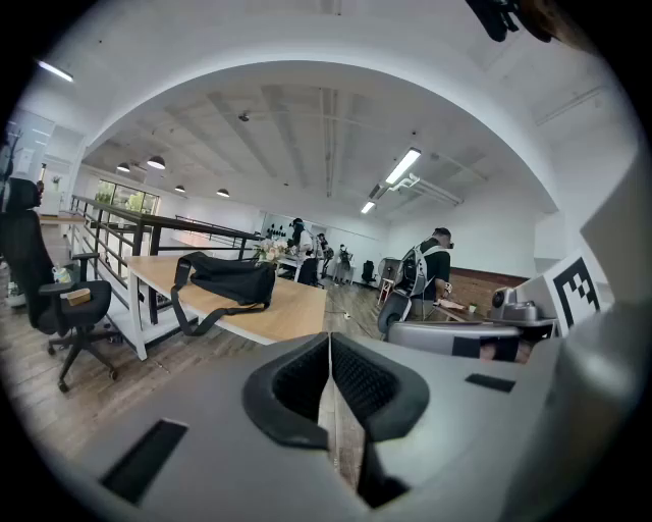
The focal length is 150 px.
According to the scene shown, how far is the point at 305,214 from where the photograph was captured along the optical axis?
565.4 centimetres

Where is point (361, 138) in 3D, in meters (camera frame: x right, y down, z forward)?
(0.697, -2.476, 2.629)

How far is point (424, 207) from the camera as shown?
3.72 metres

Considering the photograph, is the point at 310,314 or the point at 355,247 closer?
the point at 310,314

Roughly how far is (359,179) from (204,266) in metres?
4.69

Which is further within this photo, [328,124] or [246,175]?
[246,175]

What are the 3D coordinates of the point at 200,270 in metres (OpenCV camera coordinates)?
(-0.588, 0.053, 0.595)

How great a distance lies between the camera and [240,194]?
538.0cm

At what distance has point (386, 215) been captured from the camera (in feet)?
18.33

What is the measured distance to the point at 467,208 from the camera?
7.658 ft

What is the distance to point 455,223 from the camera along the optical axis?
2.61 meters

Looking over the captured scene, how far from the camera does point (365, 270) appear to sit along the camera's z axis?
5.61m

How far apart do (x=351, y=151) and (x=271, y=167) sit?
127.28 inches

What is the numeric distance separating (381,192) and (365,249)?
2500 millimetres

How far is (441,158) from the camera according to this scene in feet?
6.83

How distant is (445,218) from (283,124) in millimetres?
4211

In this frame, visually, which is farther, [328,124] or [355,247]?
[355,247]

